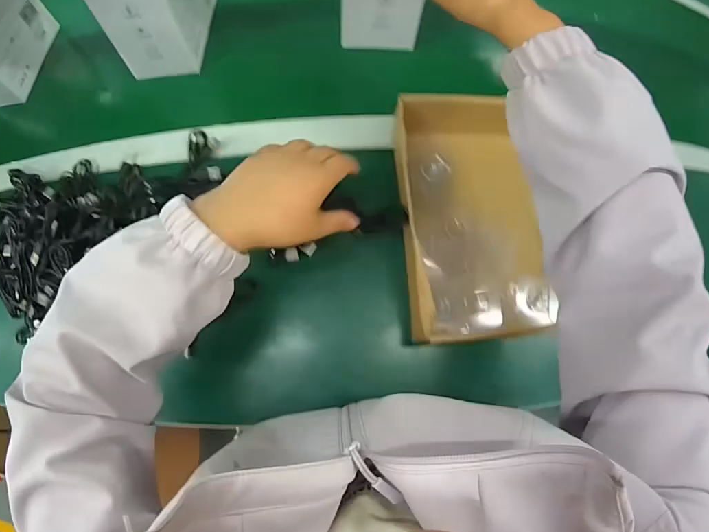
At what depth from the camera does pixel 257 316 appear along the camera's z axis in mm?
422

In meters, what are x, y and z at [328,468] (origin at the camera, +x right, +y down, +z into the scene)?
(-0.011, 0.102, 0.195)

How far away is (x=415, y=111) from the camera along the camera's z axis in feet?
1.301

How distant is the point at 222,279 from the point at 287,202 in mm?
70

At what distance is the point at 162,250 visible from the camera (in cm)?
23.3

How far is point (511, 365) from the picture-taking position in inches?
19.19

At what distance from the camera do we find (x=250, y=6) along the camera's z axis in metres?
0.537

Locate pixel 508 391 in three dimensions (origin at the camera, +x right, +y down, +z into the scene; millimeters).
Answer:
(197, 156, 492)

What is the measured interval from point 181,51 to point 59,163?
0.216m

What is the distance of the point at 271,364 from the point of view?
423 millimetres

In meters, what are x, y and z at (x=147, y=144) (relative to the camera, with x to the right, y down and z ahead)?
(-0.245, -0.149, 0.448)

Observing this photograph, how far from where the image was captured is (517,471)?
0.165 m

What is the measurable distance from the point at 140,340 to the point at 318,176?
0.174m

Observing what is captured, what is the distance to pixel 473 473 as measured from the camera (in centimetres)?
17.5

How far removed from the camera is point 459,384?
18.55 inches
